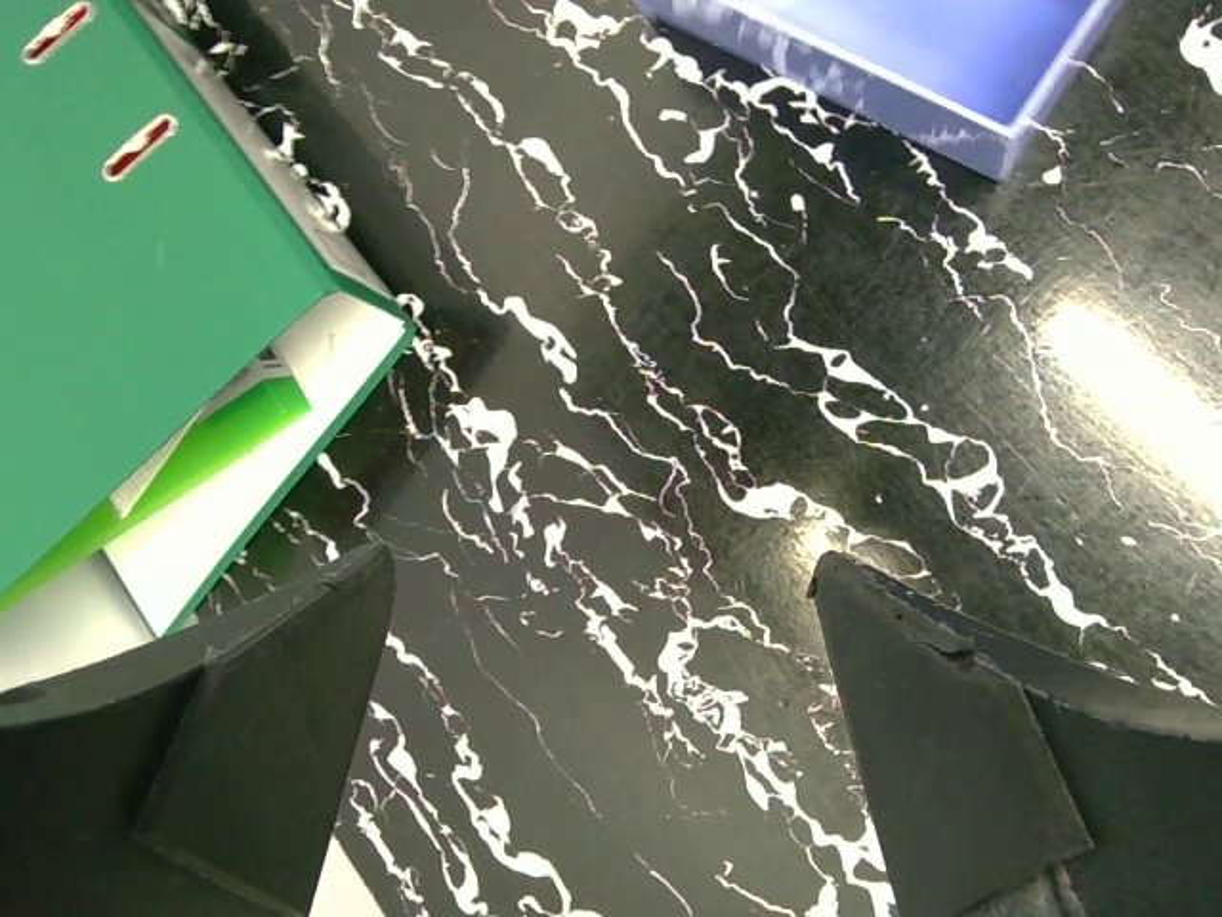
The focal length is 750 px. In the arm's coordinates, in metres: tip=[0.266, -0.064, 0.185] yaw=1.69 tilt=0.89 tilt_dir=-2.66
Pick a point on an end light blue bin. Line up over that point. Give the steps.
End light blue bin: pixel (961, 75)
Where the gripper would land: (775, 492)
Error right in the image ≈ 0.066 m
Error up in the image ≈ 0.158 m
Image right, in the arm's axes = (cos(yaw), sin(yaw)) = (cos(1.69), sin(1.69)) = (-0.119, 0.993)
Image up, in the arm's axes = (-sin(yaw), cos(yaw)) = (-0.993, -0.119)
Move = error right · image right + error up · image up = 0.066 · (-0.119, 0.993) + 0.158 · (-0.993, -0.119) = (-0.165, 0.047) m
New position = tip + move = (0.266, -0.064) + (-0.165, 0.047) = (0.101, -0.017) m
Length of the move = √((-0.165)² + 0.047²) = 0.172 m
Lined up to begin with (within 0.02 m)? 0.172 ≥ 0.02, so no
